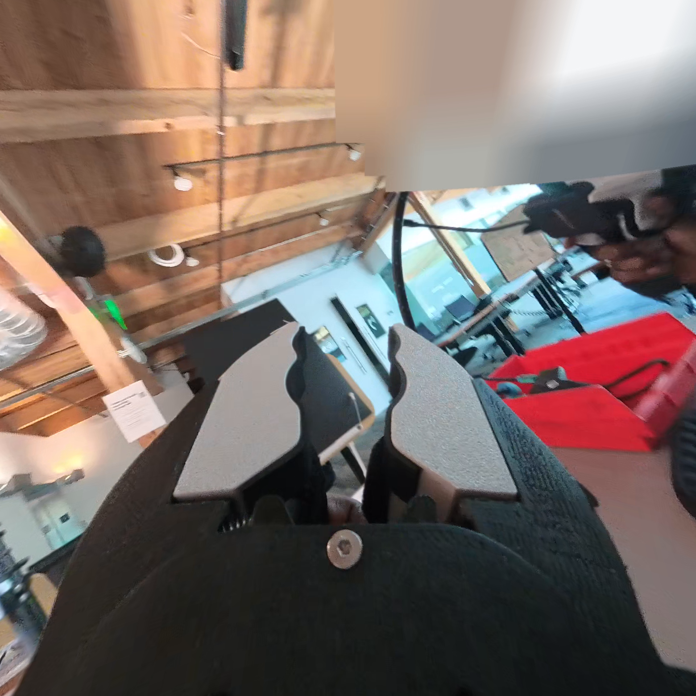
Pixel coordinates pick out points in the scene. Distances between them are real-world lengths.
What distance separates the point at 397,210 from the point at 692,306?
117.10 inches

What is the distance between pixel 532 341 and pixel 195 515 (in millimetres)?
4430

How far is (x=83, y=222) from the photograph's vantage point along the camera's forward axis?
2.678 meters

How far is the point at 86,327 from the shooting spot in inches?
97.43

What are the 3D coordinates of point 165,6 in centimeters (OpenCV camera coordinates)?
(-111.7, -208.7, 178.4)

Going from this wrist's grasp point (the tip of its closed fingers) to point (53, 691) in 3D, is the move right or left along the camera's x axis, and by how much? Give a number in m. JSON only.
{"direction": "left", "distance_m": 0.038}

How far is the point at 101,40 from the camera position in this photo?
1.753 m

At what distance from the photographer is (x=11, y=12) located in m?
1.488

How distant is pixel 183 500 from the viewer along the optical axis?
0.061m

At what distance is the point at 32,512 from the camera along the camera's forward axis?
402.2 centimetres

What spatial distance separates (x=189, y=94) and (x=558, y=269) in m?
4.880

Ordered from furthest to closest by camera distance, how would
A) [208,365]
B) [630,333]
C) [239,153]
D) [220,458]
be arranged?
[239,153]
[208,365]
[630,333]
[220,458]

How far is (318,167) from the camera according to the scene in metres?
3.911

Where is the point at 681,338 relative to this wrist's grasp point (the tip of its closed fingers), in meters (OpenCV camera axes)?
(0.486, -0.004, 0.282)

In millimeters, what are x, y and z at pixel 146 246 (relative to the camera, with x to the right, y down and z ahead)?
(-2031, -1026, 2946)

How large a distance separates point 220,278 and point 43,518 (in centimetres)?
428.3

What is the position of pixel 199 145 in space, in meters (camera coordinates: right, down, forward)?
(-1.373, -1.868, 2.695)

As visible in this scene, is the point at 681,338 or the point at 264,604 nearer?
the point at 264,604

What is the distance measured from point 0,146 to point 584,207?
10.501 ft

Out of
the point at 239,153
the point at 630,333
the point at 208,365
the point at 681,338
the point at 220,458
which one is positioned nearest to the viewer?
the point at 220,458

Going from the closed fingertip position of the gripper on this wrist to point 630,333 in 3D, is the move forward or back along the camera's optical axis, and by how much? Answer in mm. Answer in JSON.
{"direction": "forward", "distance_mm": 332}

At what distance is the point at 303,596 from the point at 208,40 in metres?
3.135

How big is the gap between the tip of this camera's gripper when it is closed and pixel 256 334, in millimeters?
694

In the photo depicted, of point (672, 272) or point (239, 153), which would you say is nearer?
point (672, 272)

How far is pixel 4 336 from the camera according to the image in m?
2.320

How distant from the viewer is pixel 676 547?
0.256 meters

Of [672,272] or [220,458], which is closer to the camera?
[220,458]
